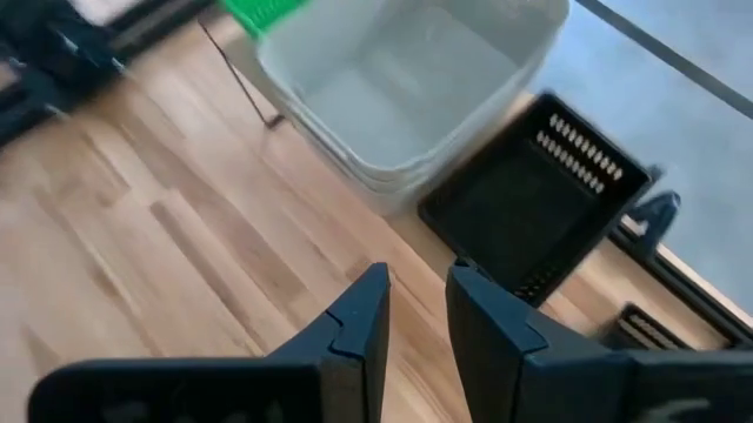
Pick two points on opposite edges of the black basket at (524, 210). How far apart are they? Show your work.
Actual size ≈ 11.1 cm
Edges: (483, 149), (590, 250)
Size in the image = √((590 − 483)² + (250 − 149)²) = 147 px
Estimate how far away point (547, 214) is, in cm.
33.8
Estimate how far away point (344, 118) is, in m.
0.336
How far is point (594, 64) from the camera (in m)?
1.532
